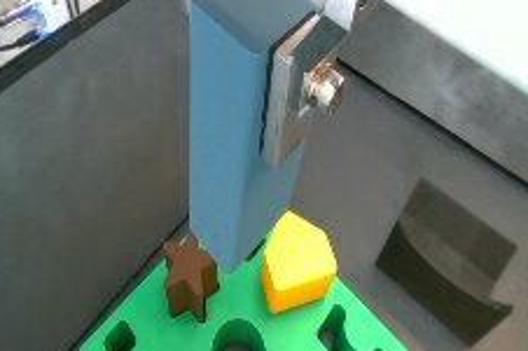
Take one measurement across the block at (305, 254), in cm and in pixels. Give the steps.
True size ≈ 6.8 cm
Edges: (262, 269), (330, 246)
Size in the image = √((330 − 262)² + (269 − 246)²) = 72 px
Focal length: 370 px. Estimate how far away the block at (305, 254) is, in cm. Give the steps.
Depth = focal length × true size ÷ size in the image = 370 × 6.8 ÷ 72 = 34.9 cm
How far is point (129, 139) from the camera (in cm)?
43.8
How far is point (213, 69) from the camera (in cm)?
12.9
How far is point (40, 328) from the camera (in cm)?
38.5
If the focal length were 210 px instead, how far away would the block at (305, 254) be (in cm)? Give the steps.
Depth = focal length × true size ÷ size in the image = 210 × 6.8 ÷ 72 = 19.8 cm
